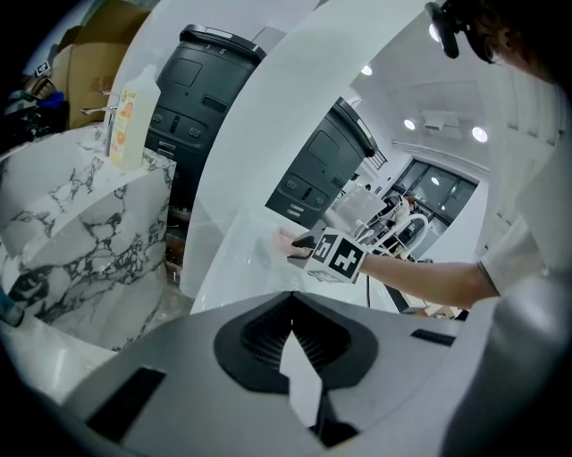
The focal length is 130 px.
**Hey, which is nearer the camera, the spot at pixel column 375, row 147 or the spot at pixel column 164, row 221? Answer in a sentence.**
When the spot at pixel column 375, row 147 and the spot at pixel column 164, row 221 are compared by distance to the camera, the closer is the spot at pixel column 164, row 221.

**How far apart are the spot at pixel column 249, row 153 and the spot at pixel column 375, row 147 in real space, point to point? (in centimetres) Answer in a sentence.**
In the real scene, the spot at pixel column 249, row 153 and the spot at pixel column 375, row 147 are separated by 71.0 centimetres, point to point.

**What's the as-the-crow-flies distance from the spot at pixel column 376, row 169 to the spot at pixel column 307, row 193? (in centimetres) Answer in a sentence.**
The actual distance between the spot at pixel column 376, row 169 and the spot at pixel column 307, row 193 is close to 716.5 centimetres.

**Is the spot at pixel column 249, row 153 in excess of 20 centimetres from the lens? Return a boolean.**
true

